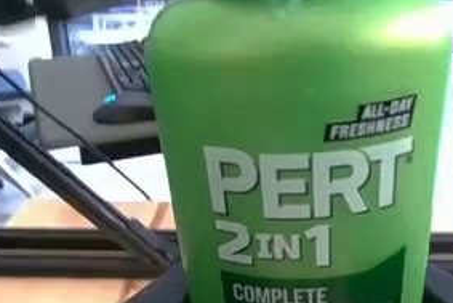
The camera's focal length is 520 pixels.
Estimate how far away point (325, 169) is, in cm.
6.5
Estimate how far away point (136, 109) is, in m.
0.81
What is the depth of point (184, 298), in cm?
8.3
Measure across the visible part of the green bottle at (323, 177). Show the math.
Physical size ≈ 3.7 cm
Edge pixels: (170, 177), (434, 177)
Size in the image = 434 - 170 = 264 px
